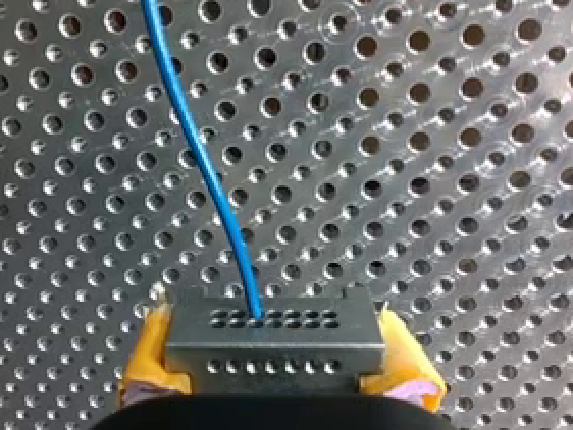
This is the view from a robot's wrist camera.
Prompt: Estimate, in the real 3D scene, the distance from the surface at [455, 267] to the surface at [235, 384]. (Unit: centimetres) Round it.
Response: 19 centimeters.

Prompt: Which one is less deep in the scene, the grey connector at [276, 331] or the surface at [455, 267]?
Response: The grey connector at [276, 331].

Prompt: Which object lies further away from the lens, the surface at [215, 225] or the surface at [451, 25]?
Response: The surface at [215, 225].

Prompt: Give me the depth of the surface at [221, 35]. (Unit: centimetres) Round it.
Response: 25 centimeters.

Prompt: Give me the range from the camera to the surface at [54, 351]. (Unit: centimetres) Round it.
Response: 33 centimeters.

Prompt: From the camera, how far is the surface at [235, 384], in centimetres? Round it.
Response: 12 centimeters.

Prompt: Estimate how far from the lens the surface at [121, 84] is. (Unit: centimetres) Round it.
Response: 26 centimeters.

